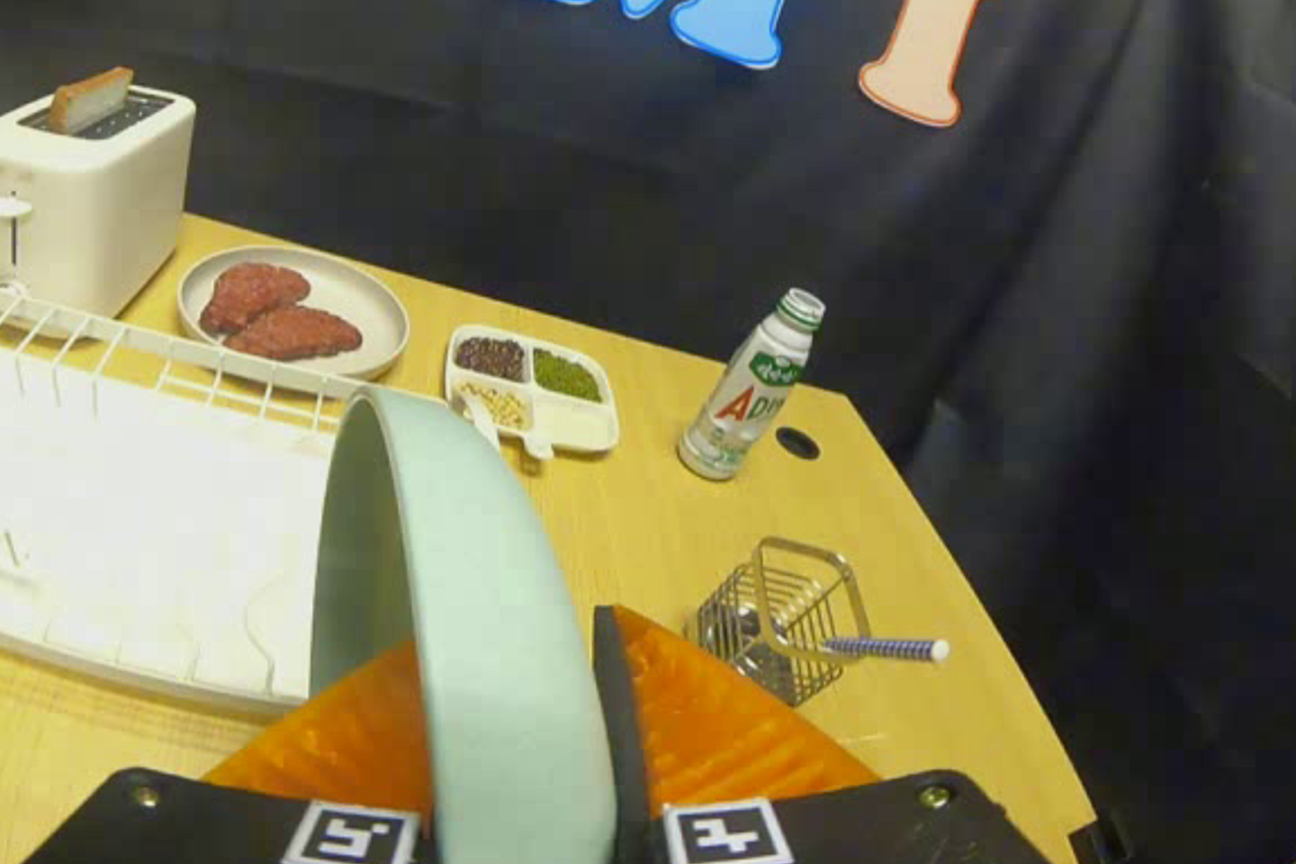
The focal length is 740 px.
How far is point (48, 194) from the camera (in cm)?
39.2
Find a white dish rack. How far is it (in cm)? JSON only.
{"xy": [10, 460], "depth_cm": 35.2}
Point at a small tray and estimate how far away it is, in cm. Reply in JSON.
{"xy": [570, 426], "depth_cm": 60.1}
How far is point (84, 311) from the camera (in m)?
0.455
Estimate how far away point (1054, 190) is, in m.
0.933
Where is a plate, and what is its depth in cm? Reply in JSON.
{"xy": [349, 291], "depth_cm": 67.3}
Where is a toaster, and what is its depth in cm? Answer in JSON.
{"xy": [79, 156], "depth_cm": 40.3}
